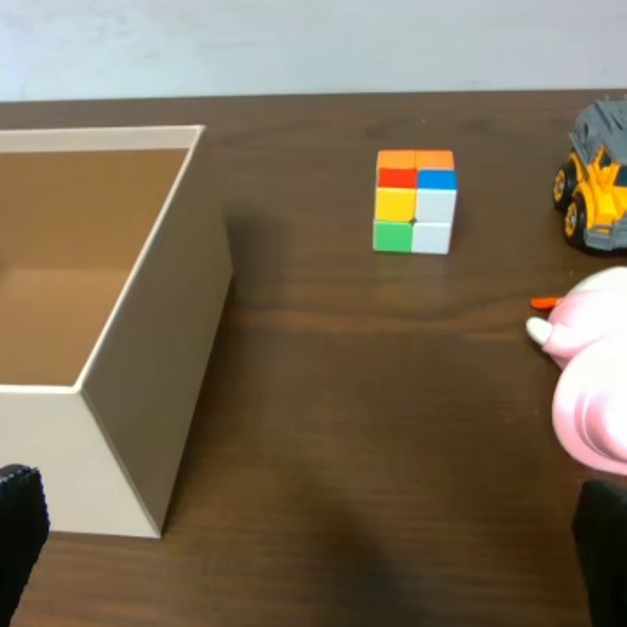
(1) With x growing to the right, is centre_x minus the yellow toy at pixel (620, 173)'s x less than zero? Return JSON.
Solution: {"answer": "yes"}
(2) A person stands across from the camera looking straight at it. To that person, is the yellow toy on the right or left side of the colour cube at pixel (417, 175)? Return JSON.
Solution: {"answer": "left"}
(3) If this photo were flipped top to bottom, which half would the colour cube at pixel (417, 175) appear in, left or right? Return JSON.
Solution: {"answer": "right"}
